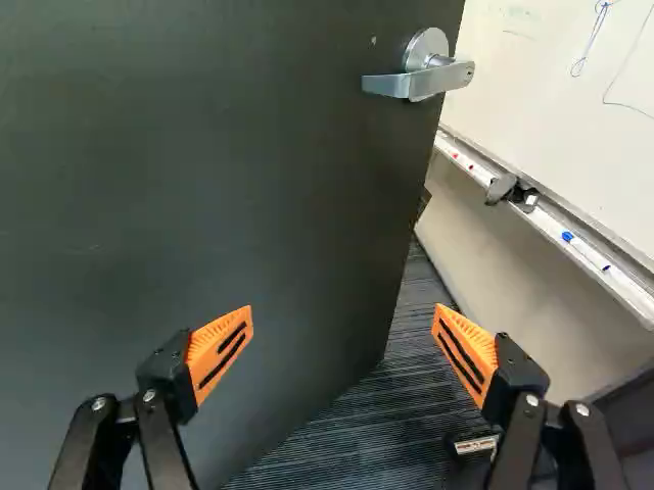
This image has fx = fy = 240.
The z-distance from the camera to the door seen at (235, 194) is 27 centimetres.
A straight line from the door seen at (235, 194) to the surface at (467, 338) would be 25 centimetres long.
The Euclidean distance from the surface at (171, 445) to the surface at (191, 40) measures 25 centimetres.
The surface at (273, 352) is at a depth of 49 centimetres.
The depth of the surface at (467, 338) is 14 centimetres.
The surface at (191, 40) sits 18 centimetres from the camera.
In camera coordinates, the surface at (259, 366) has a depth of 49 centimetres.
